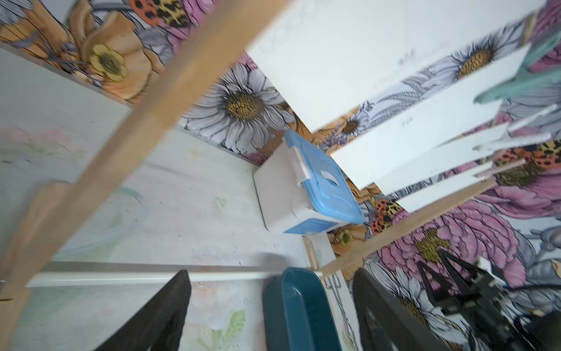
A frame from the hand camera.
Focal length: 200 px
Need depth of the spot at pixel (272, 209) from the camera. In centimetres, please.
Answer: 53.3
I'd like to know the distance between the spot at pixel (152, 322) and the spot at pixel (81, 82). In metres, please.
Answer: 0.498
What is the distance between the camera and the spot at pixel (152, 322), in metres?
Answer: 0.068
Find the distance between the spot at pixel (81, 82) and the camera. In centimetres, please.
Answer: 37.9
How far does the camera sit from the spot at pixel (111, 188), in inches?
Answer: 4.3
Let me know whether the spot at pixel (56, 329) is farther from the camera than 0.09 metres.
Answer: Yes
